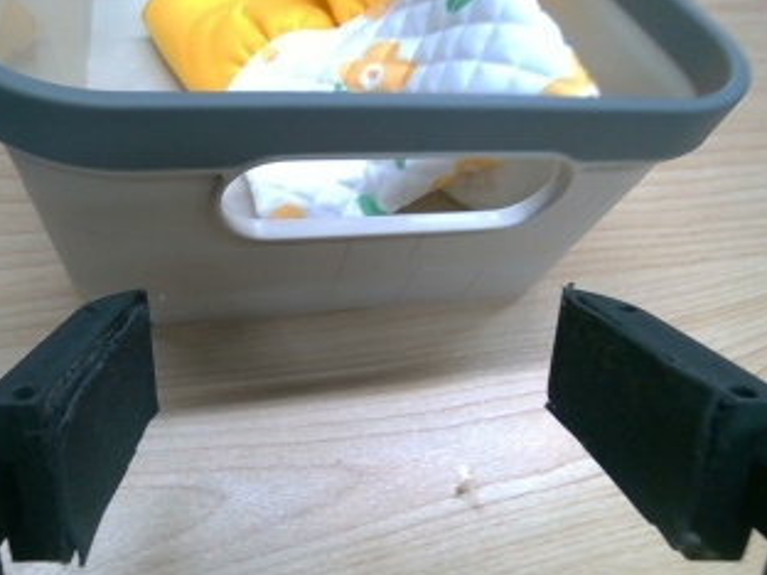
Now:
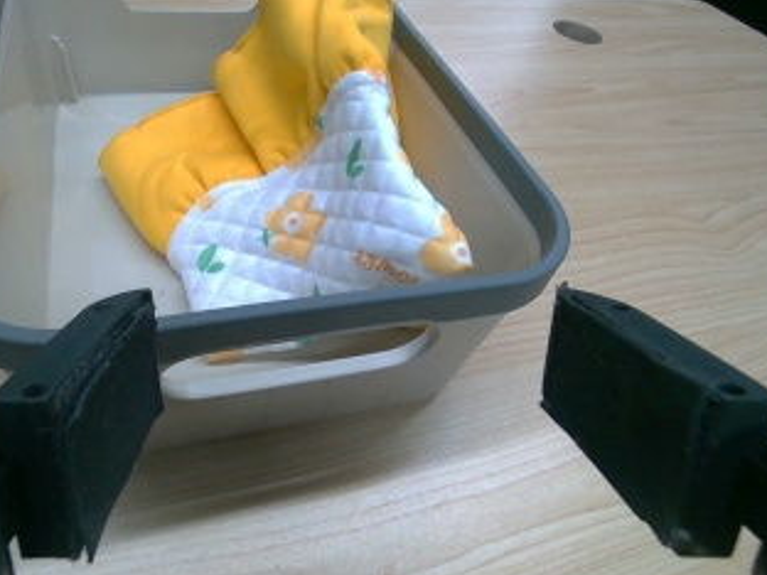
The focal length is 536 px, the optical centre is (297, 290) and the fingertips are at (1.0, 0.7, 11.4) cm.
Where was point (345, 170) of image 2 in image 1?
[445, 6]
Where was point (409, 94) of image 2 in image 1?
out of view
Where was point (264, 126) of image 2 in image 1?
out of view
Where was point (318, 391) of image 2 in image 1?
[402, 257]
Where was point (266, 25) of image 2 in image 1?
out of view
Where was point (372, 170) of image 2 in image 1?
out of view
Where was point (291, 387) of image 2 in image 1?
[376, 239]
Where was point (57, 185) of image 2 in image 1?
[94, 43]
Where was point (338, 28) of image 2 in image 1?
out of view
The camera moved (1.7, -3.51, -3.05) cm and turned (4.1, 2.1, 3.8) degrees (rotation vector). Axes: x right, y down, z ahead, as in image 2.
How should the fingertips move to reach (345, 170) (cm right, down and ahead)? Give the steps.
In image 1: (445, 6)
Lens distortion: small
With the camera's turn undone = (445, 6) rotated by (-4.1, -2.1, -3.8) degrees = (402, 48)
Parallax in y = 48 - 170 = -122 px
Pixels from centre = 48 - 290 = -242 px
Depth = (focal length × move down - pixels from centre × move ahead) / parallax = (536 × (-3.51) - (-242) × (-3.05)) / (-122) = (-1881.36 - 738.1) / (-122) = -2619.46 / (-122) = 21.5 cm
Right of the camera = (x - centre x) × depth / focal length = (345 - 297) × 21.5 / 536 = 1.9 cm
Down from the camera = (y - centre y) × depth / focal length = (170 - 290) × 21.5 / 536 = -4.8 cm
From the fingertips = (right, down, depth) - fingertips = (1.9, -4.8, 21.5) - (1.0, 0.7, 11.4) = (0.9, -5.5, 10.1) cm
Would the fingertips close on that exact spot? no
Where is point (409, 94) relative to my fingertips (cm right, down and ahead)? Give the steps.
In image 1: out of view, so can't triangulate
Estimated depth ≈ 26.2 cm
Right of the camera = (x - centre x) × depth / focal length = (409 - 297) × 26.2 / 536 = 5.5 cm
Down from the camera = (y - centre y) × depth / focal length = (94 - 290) × 26.2 / 536 = -9.6 cm
From the fingertips = (right, down, depth) - fingertips = (5.5, -9.6, 26.2) - (1.0, 0.7, 11.4) = (4.5, -10.3, 14.8) cm
Would the fingertips close on that exact spot? no
